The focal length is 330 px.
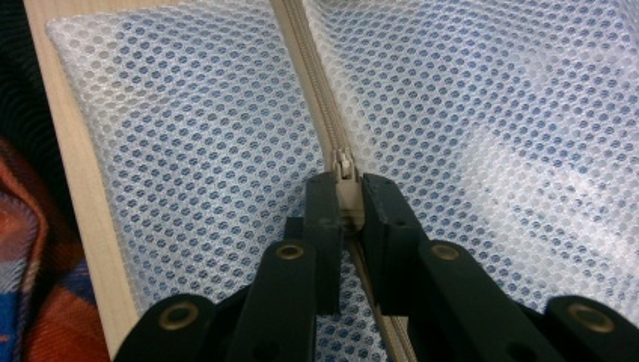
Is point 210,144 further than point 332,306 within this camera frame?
Yes

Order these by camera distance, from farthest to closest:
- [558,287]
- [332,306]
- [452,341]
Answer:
1. [558,287]
2. [332,306]
3. [452,341]

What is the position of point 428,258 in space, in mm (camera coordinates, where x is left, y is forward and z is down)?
(-21, 62, 15)

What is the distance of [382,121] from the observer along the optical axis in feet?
0.392

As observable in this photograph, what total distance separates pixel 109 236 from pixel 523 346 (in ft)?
0.400

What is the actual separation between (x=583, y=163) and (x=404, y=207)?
92mm

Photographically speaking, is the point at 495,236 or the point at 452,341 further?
the point at 495,236

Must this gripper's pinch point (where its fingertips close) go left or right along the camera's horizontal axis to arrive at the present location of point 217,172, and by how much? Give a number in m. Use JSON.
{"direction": "left", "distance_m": 0.043}

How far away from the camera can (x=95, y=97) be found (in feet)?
0.358

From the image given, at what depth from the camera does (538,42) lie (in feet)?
0.420

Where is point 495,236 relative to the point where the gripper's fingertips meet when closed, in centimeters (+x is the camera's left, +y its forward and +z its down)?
(-5.4, 0.4, 1.3)

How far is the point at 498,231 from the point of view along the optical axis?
117 millimetres

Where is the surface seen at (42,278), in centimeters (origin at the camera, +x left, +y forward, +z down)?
(9.5, 11.2, 3.4)

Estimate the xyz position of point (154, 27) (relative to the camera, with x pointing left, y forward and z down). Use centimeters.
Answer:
(5.8, 11.5, -5.4)

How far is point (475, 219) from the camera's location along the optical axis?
0.385 ft

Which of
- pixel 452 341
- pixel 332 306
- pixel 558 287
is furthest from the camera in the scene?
pixel 558 287

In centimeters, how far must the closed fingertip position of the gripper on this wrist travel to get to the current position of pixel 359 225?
2.1

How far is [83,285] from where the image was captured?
0.120m

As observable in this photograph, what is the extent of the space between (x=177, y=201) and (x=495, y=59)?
12.7 centimetres

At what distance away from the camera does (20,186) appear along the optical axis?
0.113m

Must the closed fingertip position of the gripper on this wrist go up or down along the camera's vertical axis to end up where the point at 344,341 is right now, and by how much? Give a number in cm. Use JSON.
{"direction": "down", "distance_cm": 3.9}

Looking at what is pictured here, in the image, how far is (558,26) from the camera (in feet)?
0.421

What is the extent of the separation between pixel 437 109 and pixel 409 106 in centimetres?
1.1

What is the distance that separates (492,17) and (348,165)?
0.297ft

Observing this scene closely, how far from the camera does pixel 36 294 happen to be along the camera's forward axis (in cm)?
11.0

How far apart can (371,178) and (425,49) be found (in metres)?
0.066
